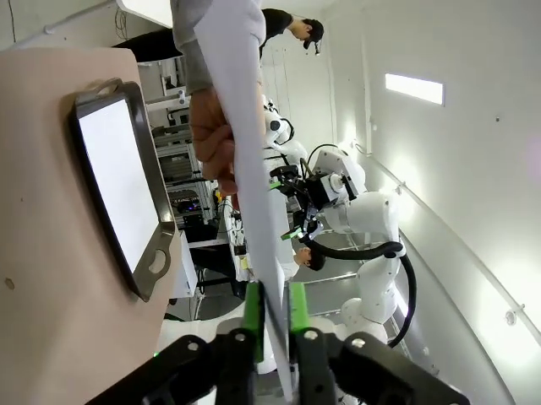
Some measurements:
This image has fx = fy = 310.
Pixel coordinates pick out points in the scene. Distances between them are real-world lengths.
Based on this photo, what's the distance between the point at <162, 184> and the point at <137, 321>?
About 13.0 inches

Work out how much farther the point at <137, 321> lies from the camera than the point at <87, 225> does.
About 4.3 inches

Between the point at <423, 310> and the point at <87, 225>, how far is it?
About 139.7 inches

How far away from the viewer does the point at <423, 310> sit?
About 120.6 inches

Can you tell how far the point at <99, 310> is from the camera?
About 15.8 inches

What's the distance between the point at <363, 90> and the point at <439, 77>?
About 67.4 inches

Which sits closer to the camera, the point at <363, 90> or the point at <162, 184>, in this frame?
The point at <162, 184>

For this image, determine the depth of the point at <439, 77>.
About 86.3 inches

